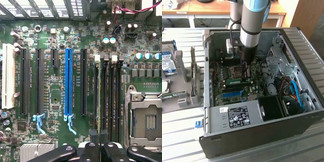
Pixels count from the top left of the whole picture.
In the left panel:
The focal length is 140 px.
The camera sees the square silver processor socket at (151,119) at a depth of 0.184 metres.
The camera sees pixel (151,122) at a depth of 0.184 metres.
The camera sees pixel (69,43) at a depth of 0.196 metres.
